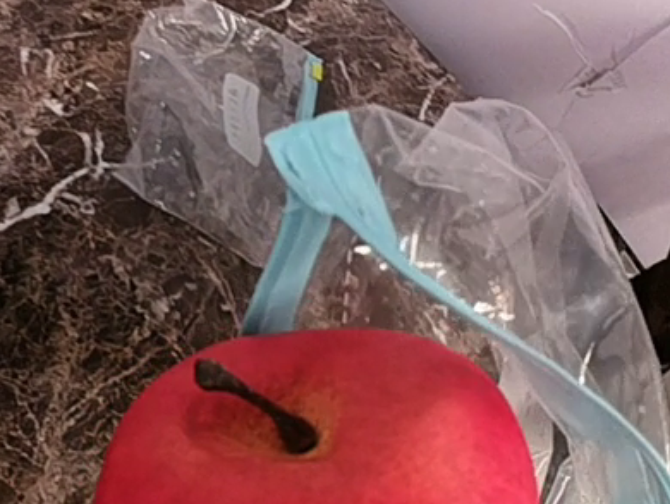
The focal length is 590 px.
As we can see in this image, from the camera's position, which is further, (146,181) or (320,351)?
(146,181)

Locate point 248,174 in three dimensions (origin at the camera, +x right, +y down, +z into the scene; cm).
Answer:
(-5.2, -4.7, 35.2)

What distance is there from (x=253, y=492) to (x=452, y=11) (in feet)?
2.145

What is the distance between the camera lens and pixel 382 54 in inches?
21.18

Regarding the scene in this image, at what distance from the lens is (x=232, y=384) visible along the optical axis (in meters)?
0.081

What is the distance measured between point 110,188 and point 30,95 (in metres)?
0.078

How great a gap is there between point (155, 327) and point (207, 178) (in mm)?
89

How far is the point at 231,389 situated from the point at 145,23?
0.336 m

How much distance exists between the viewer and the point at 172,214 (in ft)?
1.023

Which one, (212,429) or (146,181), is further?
(146,181)

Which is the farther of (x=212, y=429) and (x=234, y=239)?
(x=234, y=239)

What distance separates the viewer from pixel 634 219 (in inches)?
25.93

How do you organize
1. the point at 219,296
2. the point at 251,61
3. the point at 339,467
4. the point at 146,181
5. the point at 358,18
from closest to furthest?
the point at 339,467, the point at 146,181, the point at 219,296, the point at 251,61, the point at 358,18

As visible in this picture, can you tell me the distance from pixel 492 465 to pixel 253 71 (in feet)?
1.207

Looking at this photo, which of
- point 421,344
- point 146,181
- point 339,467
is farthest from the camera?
point 146,181

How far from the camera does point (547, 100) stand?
0.633m

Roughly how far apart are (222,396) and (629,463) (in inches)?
2.50

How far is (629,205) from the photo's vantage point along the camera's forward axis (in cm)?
65.3

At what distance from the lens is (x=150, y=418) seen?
0.269 feet

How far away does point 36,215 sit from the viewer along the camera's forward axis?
28.3 cm

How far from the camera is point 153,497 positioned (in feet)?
0.222

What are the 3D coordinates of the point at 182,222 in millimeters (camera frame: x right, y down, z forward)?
(-88, -17, 335)

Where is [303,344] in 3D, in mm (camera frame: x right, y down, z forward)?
(-5, 15, 95)
